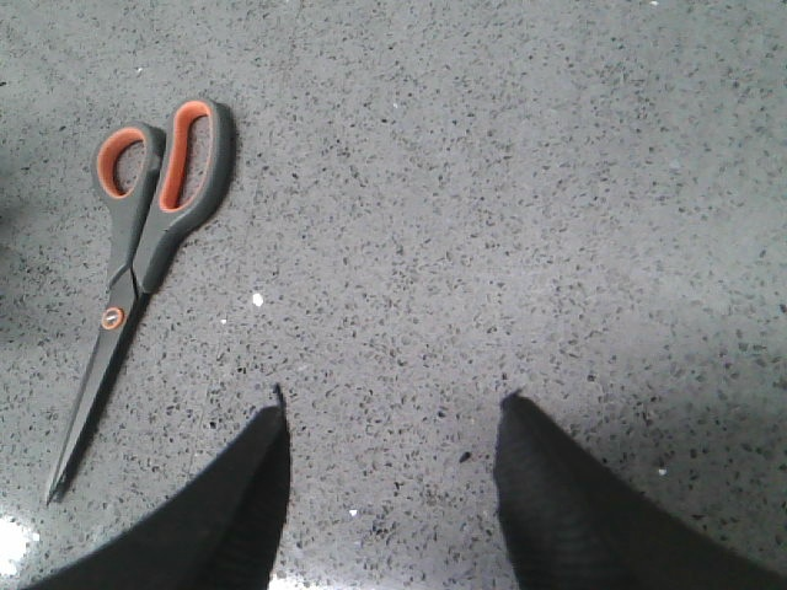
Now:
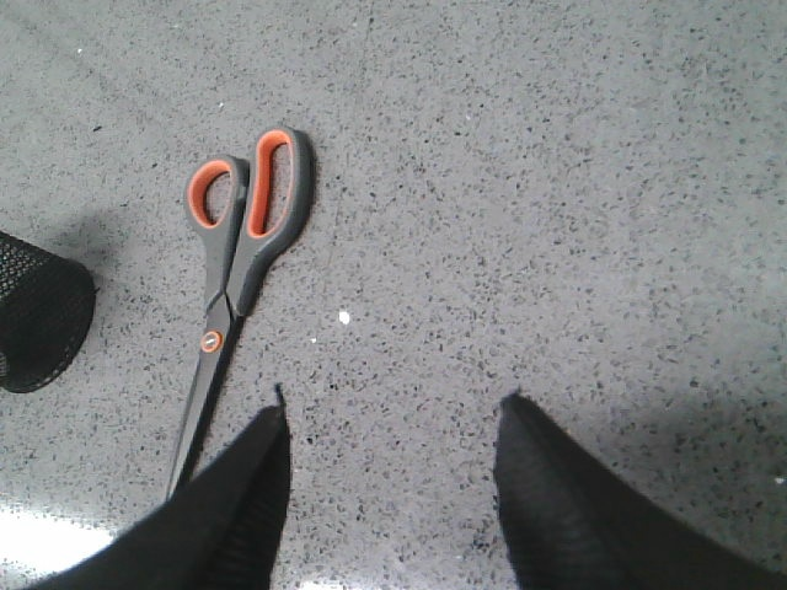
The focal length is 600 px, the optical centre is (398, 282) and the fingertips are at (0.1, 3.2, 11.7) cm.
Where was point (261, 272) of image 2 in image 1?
[172, 248]
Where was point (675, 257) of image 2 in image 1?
[582, 256]
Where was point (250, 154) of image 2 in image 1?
[167, 124]
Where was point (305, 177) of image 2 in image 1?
[225, 152]
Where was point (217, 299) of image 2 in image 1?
[121, 273]
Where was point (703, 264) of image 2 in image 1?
[608, 265]
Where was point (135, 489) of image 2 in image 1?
[21, 471]
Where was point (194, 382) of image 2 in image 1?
[92, 360]
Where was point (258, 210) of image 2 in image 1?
[172, 183]
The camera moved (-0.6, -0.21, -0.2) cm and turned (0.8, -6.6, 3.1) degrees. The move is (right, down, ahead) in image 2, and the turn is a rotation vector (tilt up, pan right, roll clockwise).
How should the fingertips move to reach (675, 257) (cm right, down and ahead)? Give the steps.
Match in image 1: (582, 256)
Lens distortion: small, but the point shifts too little to triangulate reliably
Estimated depth: about 22.6 cm
Right of the camera = (x - centre x) * depth / focal length = (675 - 398) * 22.6 / 600 = 10.4 cm
Down from the camera = (y - centre y) * depth / focal length = (257 - 282) * 22.6 / 600 = -0.9 cm
Offset = (right, down, depth) - fingertips = (10.4, -0.9, 22.6) - (0.1, 3.2, 11.7) = (10.3, -4.1, 10.9) cm
Between the fingers? no
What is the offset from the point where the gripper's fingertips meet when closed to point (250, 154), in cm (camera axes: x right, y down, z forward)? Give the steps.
Match in image 1: (167, 124)
Lens distortion: small, but the point shifts too little to triangulate reliably
Estimated depth: about 33.0 cm
Right of the camera = (x - centre x) * depth / focal length = (250 - 398) * 33.0 / 600 = -8.1 cm
Down from the camera = (y - centre y) * depth / focal length = (154 - 282) * 33.0 / 600 = -7.0 cm
Offset = (right, down, depth) - fingertips = (-8.1, -7.0, 33.0) - (0.1, 3.2, 11.7) = (-8.2, -10.2, 21.3) cm
Between the fingers? no
